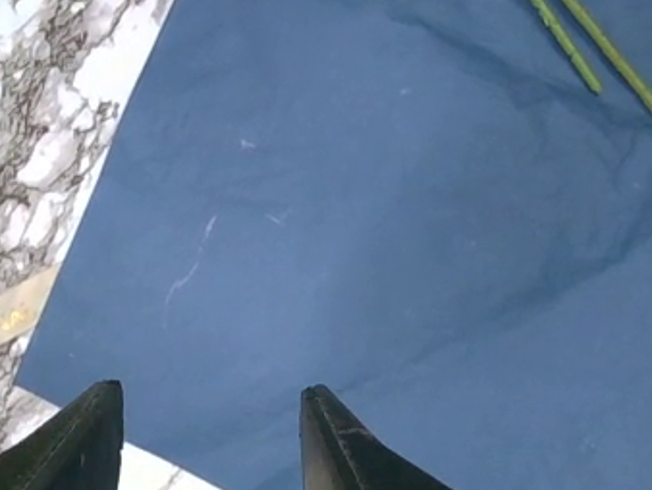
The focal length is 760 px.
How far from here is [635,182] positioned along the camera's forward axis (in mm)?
401

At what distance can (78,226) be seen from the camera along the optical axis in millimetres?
409

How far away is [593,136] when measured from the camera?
402mm

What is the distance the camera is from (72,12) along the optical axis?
0.41m

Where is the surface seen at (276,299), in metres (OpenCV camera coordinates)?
(-0.027, 0.030, 0.405)

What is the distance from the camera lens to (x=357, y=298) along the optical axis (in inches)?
15.91

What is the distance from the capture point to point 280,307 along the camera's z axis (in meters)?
0.41

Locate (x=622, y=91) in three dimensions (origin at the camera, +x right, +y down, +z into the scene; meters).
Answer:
(0.147, -0.076, 0.402)

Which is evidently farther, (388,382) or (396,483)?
(388,382)

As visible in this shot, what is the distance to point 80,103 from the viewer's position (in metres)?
0.41

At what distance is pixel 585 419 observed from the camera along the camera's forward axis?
398 millimetres

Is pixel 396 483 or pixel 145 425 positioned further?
pixel 145 425

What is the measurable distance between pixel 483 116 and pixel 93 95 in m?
0.21

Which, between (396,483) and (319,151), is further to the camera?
(319,151)

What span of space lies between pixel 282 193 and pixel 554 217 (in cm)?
14.0

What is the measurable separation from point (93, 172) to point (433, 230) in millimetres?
186

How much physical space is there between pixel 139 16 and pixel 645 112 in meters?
0.27

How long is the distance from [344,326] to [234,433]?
0.08 meters

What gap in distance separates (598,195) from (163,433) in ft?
0.86

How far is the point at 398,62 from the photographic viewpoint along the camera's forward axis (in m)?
0.41

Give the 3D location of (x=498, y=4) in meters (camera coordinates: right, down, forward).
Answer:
(0.086, -0.121, 0.404)
